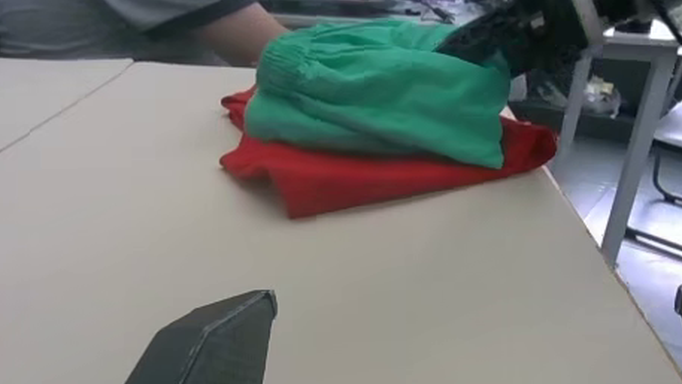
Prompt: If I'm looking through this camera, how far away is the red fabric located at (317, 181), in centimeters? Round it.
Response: 35 cm

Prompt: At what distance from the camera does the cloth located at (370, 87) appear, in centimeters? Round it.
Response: 40 cm

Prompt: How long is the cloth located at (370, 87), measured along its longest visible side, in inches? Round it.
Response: 7 in

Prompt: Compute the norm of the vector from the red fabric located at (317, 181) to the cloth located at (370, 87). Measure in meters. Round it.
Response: 0.09 m

